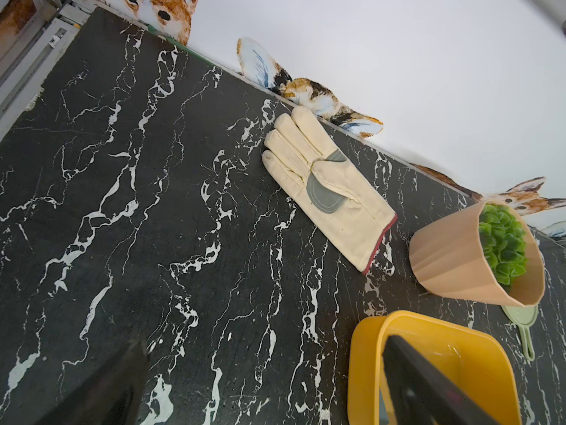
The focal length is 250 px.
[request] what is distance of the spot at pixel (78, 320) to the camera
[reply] About 23.8 centimeters.
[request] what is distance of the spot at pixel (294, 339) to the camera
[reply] About 32.5 centimeters.
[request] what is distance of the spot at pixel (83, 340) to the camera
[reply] About 23.6 centimeters.
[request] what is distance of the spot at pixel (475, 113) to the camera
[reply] About 42.8 centimeters.
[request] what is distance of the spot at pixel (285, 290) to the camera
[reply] About 33.7 centimeters.
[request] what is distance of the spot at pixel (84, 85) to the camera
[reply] About 29.7 centimeters.
